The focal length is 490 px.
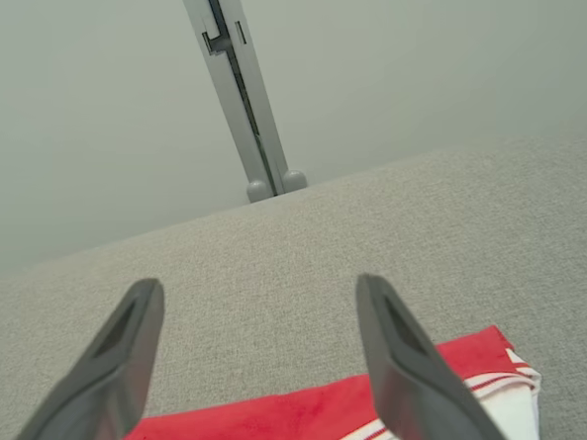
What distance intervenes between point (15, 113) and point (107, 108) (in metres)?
0.16

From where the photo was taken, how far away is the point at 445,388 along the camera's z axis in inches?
3.07

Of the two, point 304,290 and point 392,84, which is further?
point 392,84

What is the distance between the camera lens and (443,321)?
29.9 centimetres

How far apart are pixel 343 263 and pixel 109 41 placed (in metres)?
0.61

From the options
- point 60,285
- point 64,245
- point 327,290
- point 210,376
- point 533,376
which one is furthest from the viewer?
point 64,245

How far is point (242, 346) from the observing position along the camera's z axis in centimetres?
31.9

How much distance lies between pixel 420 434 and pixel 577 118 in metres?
0.52

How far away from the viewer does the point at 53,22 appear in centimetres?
75.5

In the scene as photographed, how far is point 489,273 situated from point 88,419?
30.1 centimetres

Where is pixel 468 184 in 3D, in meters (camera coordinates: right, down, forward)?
(0.147, -0.029, 0.434)

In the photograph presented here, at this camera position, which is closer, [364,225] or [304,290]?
[304,290]

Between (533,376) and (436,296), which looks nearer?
(533,376)

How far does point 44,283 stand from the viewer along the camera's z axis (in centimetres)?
48.3

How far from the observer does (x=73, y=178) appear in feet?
2.87

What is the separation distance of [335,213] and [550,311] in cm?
20.2

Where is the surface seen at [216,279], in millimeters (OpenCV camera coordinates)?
(-63, 49, 395)

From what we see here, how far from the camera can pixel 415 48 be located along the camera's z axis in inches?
31.68

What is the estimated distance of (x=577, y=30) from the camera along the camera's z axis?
801mm

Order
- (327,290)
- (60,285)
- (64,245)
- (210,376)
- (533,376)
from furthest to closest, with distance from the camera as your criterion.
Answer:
(64,245), (60,285), (327,290), (210,376), (533,376)

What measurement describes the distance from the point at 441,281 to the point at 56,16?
28.66 inches

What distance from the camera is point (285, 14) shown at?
773 mm

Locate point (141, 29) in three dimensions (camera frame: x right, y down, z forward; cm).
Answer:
(-24.2, -30.3, 77.2)
